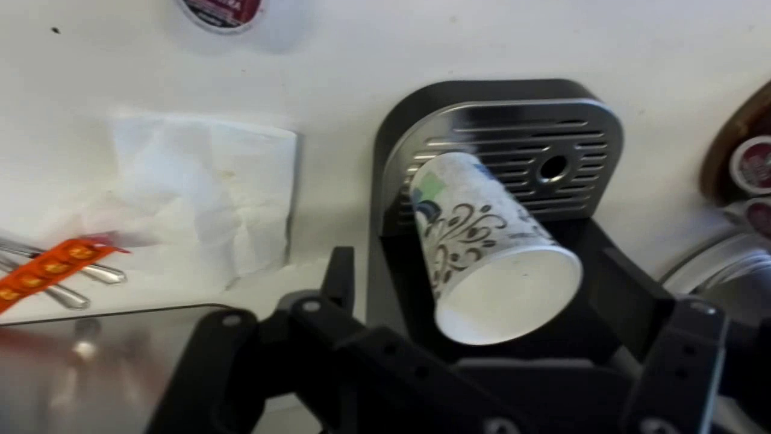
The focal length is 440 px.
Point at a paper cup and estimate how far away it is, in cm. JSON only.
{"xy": [481, 242], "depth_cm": 24.3}
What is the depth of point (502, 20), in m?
0.306
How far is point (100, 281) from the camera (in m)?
0.381
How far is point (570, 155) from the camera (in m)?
0.354
